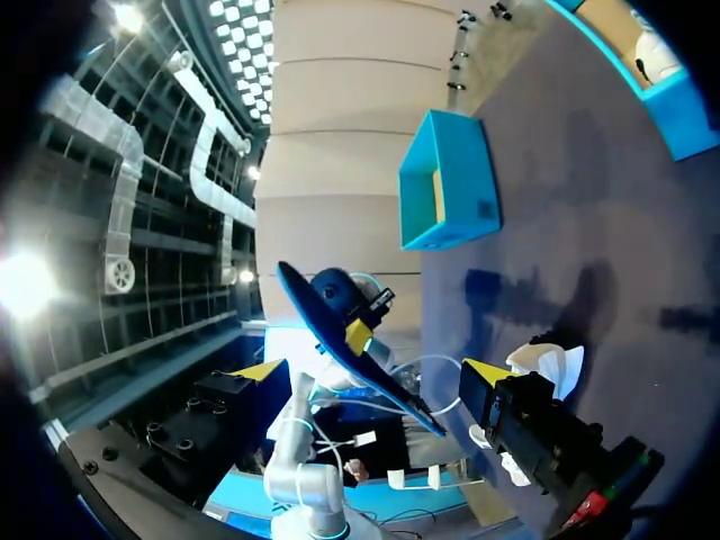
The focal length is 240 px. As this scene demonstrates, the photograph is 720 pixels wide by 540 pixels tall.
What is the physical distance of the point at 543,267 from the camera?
13.29 inches

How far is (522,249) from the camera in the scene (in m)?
0.39

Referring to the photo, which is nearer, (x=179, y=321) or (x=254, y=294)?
(x=179, y=321)

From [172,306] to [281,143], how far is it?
3.79 meters

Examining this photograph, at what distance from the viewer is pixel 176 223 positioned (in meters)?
3.20

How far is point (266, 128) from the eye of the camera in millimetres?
4520

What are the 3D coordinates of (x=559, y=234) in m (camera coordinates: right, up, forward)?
(0.298, 0.069, 0.295)

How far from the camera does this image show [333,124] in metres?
1.91

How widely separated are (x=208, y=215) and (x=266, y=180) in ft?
12.20

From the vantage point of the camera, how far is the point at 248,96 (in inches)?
131.08

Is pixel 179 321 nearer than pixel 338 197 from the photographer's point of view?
No

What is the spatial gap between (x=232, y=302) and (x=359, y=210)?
207.03 inches

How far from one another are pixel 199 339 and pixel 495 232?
571.8 cm

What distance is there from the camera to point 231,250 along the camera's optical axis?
15.928ft

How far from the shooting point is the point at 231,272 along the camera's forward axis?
16.390 ft

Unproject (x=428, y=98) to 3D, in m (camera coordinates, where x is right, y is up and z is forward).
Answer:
(0.513, 1.760, 1.810)

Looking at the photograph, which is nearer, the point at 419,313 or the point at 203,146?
the point at 419,313

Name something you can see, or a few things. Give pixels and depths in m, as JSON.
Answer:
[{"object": "insole", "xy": [327, 321], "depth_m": 0.224}, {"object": "shoe", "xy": [548, 365], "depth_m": 0.238}, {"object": "shoebox", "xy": [444, 181], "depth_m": 0.443}]
